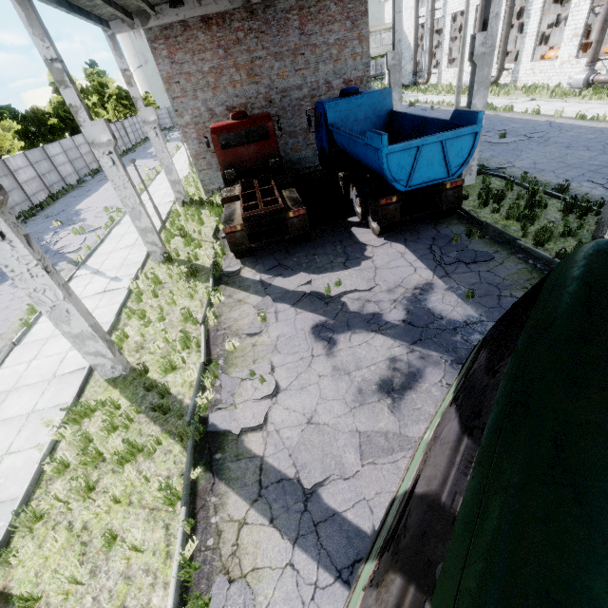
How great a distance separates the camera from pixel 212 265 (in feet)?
35.4

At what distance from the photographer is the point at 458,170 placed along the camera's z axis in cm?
881

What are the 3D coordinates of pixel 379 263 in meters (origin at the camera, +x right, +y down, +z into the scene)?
(2.28, -1.22, 9.16)

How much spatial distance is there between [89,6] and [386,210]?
12.7 metres

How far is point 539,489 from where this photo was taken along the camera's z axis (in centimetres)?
108

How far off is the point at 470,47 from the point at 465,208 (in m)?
5.20

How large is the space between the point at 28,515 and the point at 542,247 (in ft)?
41.2

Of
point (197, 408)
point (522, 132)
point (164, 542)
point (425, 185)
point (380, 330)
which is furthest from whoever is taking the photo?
point (522, 132)

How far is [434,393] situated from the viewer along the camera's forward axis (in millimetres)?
5418

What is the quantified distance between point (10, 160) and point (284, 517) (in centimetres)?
3206

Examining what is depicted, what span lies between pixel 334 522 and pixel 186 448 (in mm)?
2884

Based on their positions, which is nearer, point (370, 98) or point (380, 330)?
point (380, 330)

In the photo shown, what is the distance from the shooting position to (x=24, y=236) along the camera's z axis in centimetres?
534

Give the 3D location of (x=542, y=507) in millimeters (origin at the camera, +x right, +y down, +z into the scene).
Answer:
(817, 697, 1040)

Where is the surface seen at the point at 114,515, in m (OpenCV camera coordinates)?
(-3.01, 3.35, 4.82)

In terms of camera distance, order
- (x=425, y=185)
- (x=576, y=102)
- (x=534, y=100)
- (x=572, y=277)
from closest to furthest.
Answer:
(x=572, y=277) < (x=425, y=185) < (x=576, y=102) < (x=534, y=100)

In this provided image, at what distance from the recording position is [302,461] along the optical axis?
4.88 m

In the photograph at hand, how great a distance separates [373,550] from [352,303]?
20.0ft

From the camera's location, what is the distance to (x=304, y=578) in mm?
3820

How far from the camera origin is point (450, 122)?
9141 mm

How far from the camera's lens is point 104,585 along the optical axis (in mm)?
4125

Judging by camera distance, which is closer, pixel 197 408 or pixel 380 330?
pixel 197 408

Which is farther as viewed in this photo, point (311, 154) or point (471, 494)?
point (311, 154)
